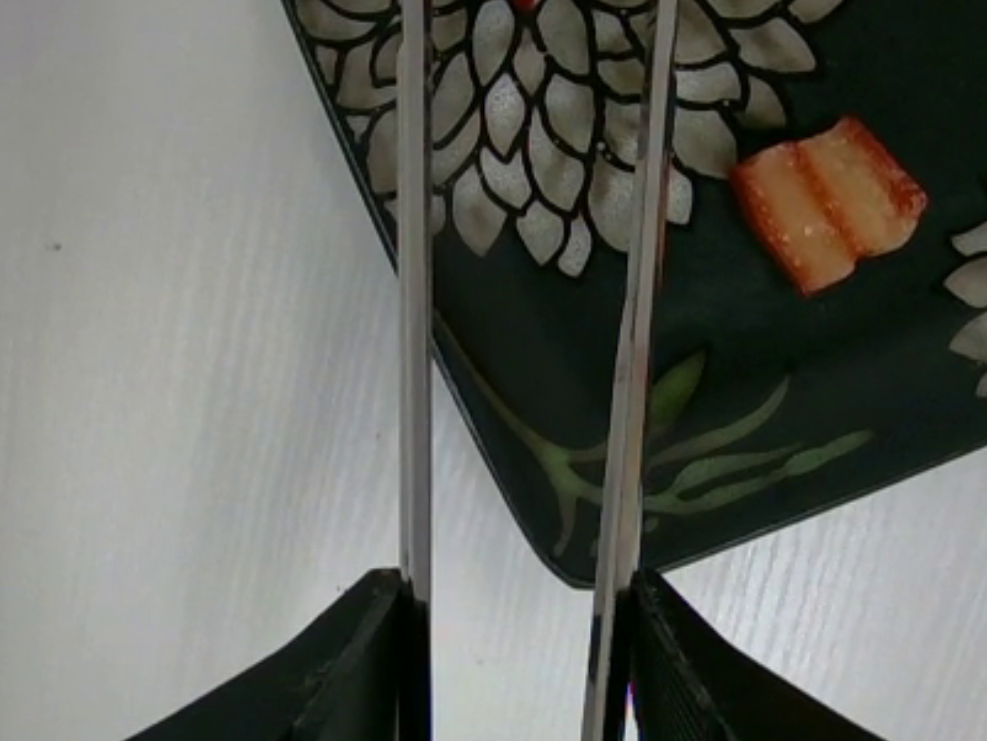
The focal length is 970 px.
1. Is the dark floral plate seen at (985,52) still farther away than 2.1 inches along the line the tool tip is pointing? Answer in JSON.
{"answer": true}
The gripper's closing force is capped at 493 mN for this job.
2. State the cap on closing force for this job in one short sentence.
The closing force is capped at 493 mN.
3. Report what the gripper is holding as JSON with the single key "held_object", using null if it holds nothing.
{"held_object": null}
4. side-to-side offset of the dark floral plate seen at (985,52) from fingertips
(in inches) Answer in JSON. Positive means left.
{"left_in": -4.2}
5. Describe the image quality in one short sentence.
The image is somewhat soft and grainy, with muted lighting.
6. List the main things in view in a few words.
Gripper fingers, dark floral tray, orange-red food-like piece, pale tabletop
